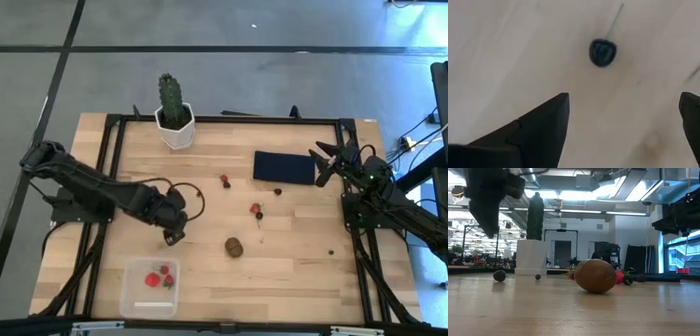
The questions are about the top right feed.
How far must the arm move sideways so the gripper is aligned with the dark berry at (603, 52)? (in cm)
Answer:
Just about 0.6 centimetres to the left.
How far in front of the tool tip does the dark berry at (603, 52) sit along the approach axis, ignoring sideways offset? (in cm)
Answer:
Roughly 9.4 centimetres ahead of the tips.
